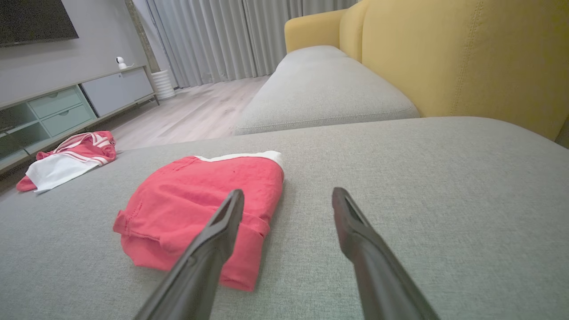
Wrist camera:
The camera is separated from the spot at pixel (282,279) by 19cm.
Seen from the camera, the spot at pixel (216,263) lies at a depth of 7cm.
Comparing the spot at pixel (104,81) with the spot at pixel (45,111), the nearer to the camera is the spot at pixel (45,111).
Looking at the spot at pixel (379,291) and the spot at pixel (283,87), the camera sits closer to the spot at pixel (379,291).
